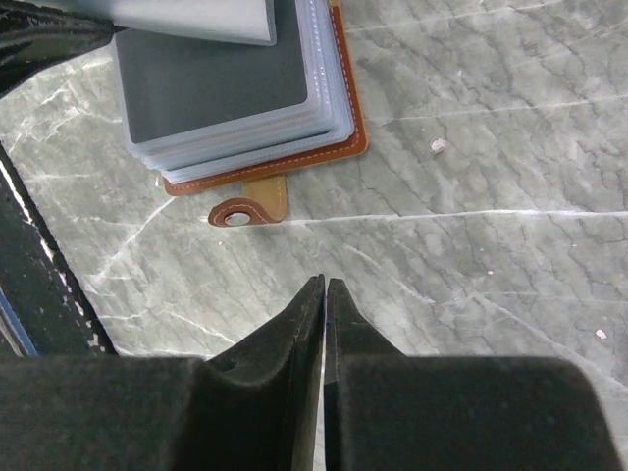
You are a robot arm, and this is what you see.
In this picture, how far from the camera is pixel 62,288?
Pixel 62,288 sits about 0.271m away.

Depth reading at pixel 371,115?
0.173m.

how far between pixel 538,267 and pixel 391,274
Approximately 0.060m.

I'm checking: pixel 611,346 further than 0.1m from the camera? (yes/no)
Yes.

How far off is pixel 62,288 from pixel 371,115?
Roughly 0.219m.

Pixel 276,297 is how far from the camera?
Estimated at 0.214m.

